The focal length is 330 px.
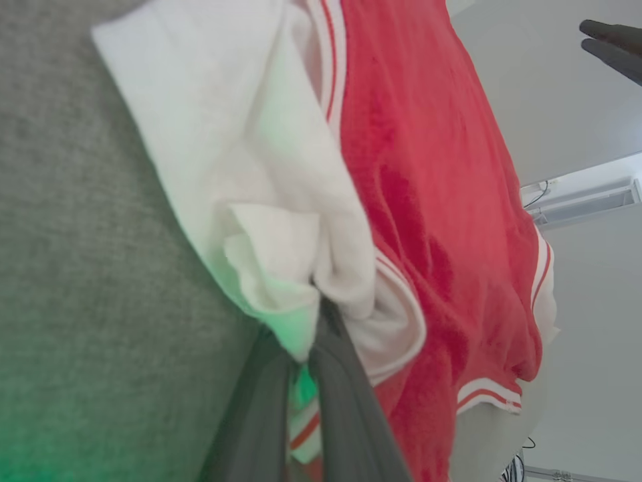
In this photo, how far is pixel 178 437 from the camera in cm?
6.9

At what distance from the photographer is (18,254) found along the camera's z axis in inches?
2.10

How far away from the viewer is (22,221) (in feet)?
0.18

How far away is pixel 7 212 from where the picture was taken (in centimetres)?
5.3

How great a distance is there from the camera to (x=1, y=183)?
2.08 inches

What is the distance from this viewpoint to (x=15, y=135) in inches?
2.14
